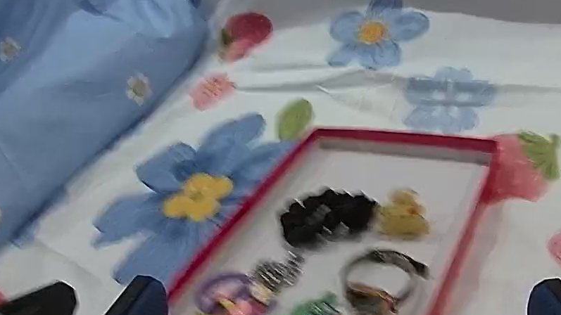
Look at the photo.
Of the two upright gridlines in a rule-of-thirds overlay, which one, left or right, is more distant from the red-rimmed tray near (412, 270)?
Answer: left
Turning the photo upside down by spinning it 180 degrees, on which side would the red-rimmed tray near (412, 270) appear, right or left?
Answer: left
